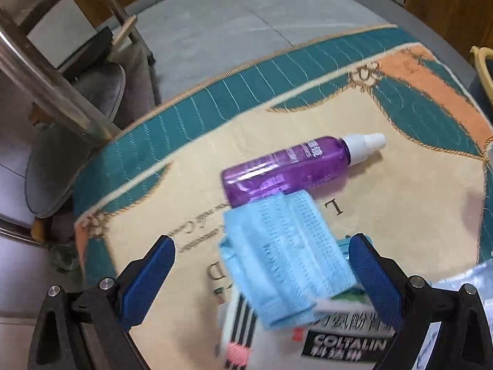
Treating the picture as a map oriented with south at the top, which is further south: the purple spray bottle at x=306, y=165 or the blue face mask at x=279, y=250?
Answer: The purple spray bottle
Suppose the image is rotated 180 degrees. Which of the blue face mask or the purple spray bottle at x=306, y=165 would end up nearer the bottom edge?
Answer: The purple spray bottle
